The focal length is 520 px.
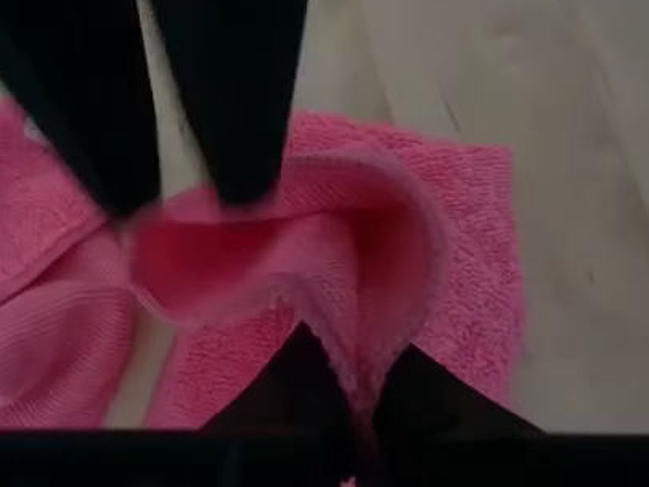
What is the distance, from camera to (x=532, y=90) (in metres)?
0.235

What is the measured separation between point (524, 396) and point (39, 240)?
194mm

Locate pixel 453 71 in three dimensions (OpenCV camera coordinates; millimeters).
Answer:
(59, -78, 240)

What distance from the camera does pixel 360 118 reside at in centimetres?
23.4

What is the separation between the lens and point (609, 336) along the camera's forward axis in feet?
0.662

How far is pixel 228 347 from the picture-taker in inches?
7.81

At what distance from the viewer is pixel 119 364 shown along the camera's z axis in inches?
7.84

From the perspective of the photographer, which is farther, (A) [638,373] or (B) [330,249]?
(A) [638,373]

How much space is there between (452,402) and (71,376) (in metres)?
0.165

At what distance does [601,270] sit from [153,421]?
0.183 m

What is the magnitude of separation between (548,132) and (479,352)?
104mm

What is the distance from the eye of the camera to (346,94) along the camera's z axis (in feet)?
0.780

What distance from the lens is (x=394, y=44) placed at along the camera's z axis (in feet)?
0.805

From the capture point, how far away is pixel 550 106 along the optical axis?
0.233 metres

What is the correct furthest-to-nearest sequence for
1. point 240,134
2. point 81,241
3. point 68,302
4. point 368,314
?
point 81,241 → point 68,302 → point 368,314 → point 240,134

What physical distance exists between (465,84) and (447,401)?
0.656 ft

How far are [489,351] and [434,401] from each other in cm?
13.5

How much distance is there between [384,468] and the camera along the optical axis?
0.074m

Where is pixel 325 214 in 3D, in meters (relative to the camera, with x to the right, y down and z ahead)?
(0.000, -0.007, 0.123)

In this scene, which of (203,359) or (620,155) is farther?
(620,155)

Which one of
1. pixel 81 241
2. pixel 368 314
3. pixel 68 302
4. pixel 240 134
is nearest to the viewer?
pixel 240 134

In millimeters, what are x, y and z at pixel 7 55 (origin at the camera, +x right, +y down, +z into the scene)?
(-44, -26, 69)

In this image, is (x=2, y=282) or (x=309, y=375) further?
(x=2, y=282)
